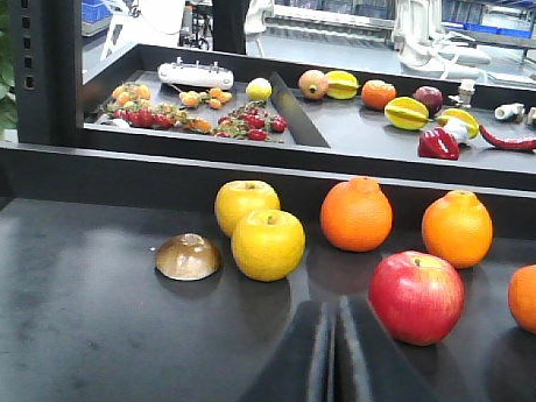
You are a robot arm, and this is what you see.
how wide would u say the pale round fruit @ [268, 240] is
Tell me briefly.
It's about 8.7 centimetres across.
